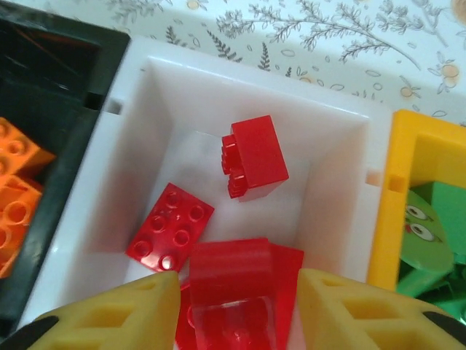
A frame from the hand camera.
How far from the tips of my gripper is the white container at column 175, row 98? Round it. Reply in plain English. The distance from the fingertips to the white container is 10 cm.
